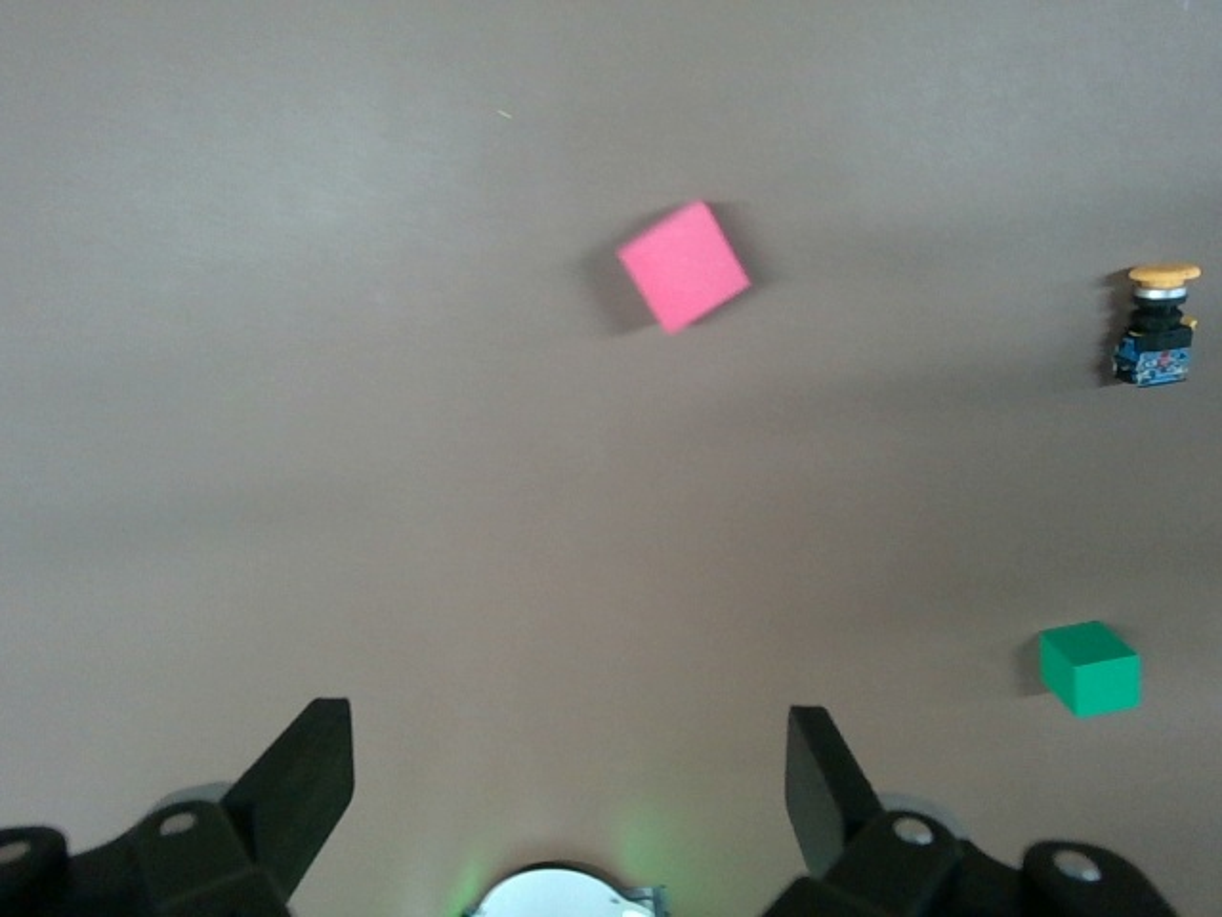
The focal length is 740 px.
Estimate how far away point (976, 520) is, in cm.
57.3
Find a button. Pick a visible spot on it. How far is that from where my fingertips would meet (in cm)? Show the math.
Where the fingertips would meet: pixel (570, 746), depth ≈ 16.4 cm
Button: pixel (1154, 325), depth ≈ 49.8 cm
Forward = object depth - fingertip depth = 49.8 - 16.4 = 33.4 cm
Right of the fingertips ≈ 37.5 cm
Down from the fingertips ≈ -15.8 cm
Distance = √(forward² + right² + down²) = √(33.4² + 37.5² + (-15.8)²) = 52.6 cm
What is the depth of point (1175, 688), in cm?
62.5
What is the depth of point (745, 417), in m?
0.544
